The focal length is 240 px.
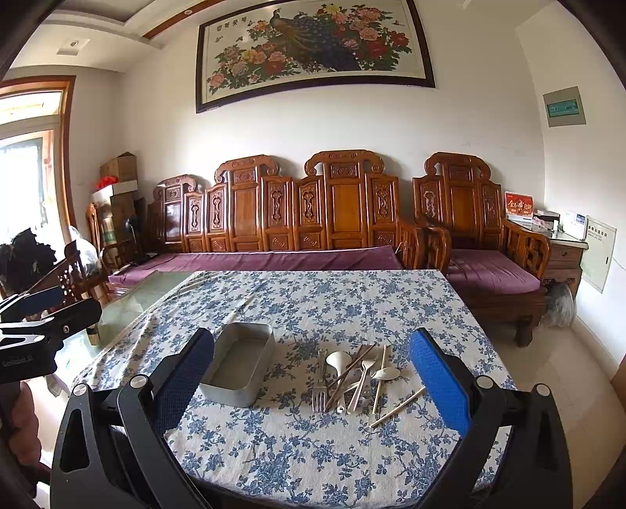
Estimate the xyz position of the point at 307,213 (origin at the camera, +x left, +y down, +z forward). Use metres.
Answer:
(0.027, -0.336, 1.579)

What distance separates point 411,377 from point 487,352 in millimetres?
214

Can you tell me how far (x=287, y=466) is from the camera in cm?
27.0

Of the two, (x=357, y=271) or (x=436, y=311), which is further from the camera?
(x=357, y=271)

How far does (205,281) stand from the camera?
93.8cm

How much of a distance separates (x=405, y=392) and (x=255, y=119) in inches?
71.58

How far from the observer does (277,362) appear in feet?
1.646

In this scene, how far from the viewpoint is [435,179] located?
138.4 centimetres

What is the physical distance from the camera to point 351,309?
2.261 feet

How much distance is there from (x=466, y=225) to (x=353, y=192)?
2.671 feet

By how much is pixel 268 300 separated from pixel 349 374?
15.85 inches

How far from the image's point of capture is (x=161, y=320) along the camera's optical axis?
2.199 feet

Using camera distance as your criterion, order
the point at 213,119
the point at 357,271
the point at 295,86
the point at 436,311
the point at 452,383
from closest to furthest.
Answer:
the point at 452,383
the point at 436,311
the point at 357,271
the point at 295,86
the point at 213,119

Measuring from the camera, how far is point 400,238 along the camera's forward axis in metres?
1.378

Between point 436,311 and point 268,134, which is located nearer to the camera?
point 436,311

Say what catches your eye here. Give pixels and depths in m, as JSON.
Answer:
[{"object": "empty metal tin", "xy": [238, 368], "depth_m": 0.483}, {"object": "table", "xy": [352, 297], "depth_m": 0.753}, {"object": "utensils", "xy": [360, 385], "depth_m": 0.408}]

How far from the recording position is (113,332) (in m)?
0.589

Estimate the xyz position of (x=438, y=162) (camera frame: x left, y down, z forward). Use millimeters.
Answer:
(-850, -680, 1351)
